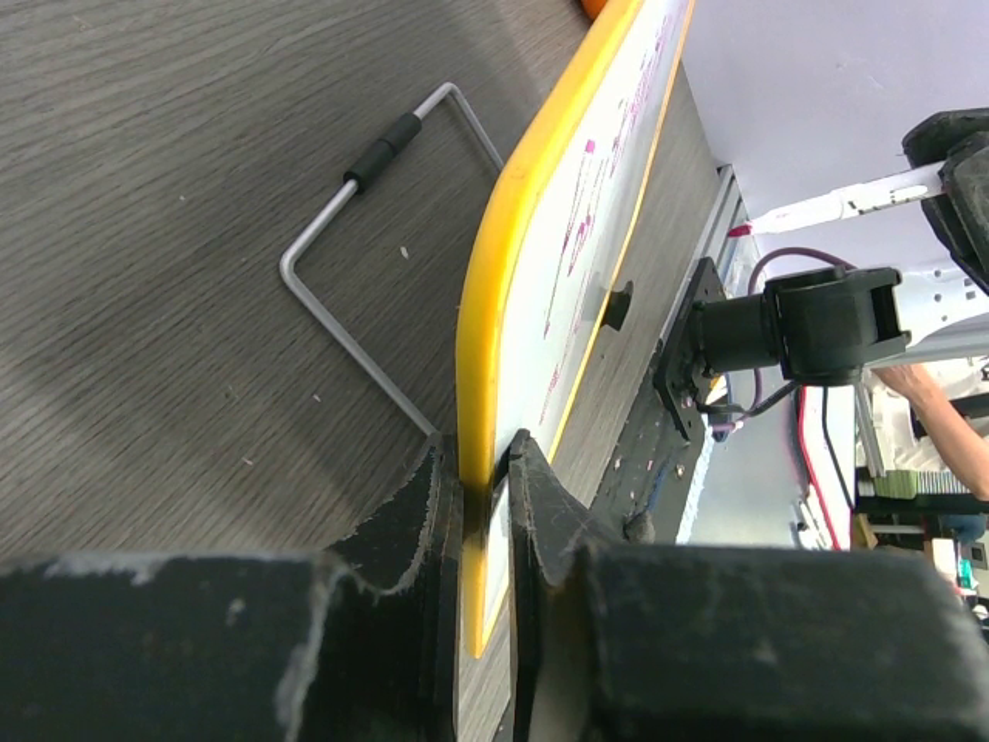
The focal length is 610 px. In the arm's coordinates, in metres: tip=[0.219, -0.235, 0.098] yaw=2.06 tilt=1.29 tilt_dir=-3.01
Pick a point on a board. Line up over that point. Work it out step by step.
Board: at (516, 255)
Spot straight below the gripper: (281, 470)
Gap right in the picture ≈ -0.050 m (measured in the arm's xy plane; from this camera angle, the point appears right of the landing spot)
Gap up in the picture ≈ 0.019 m
Picture right, in the arm's axes = (cos(yaw), sin(yaw)) = (cos(2.06), sin(2.06)) = (-0.470, 0.883)
Picture up, in the arm's axes = (-sin(yaw), cos(yaw)) = (-0.883, -0.470)
Move = gap right * picture right + gap up * picture up = -0.050 * (-0.470, 0.883) + 0.019 * (-0.883, -0.470) = (0.007, -0.053) m
Target = tip + move = (0.219, -0.235) + (0.007, -0.053) = (0.226, -0.288) m
Distance to move = sqrt(0.007^2 + (-0.053)^2) = 0.053 m
Lined up already (within 0.02 m)? 0.053 >= 0.02, so no
